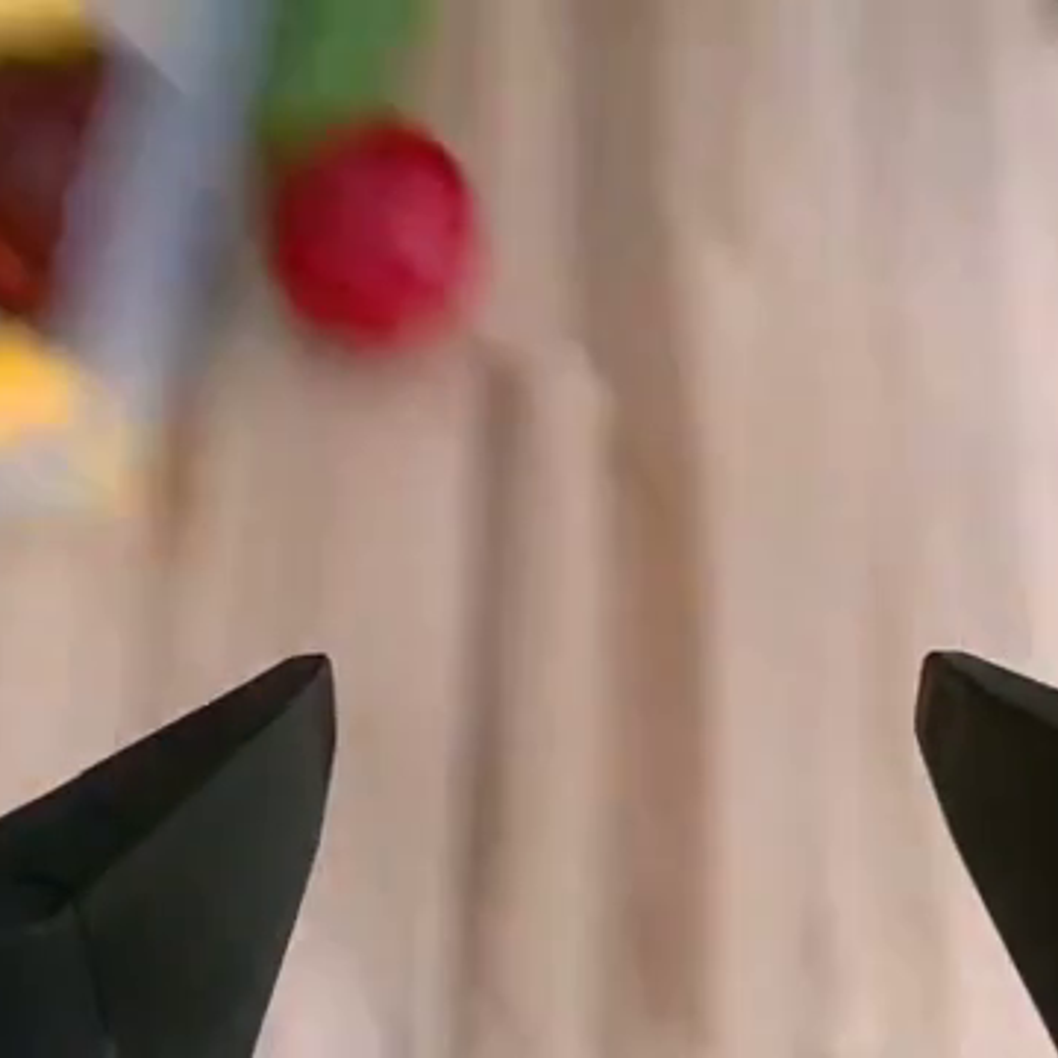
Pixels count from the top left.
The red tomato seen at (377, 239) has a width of 2.4 inches.
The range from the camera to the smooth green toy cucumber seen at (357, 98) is 12.1 inches.
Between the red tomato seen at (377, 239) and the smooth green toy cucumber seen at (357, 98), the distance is 2.5 inches.
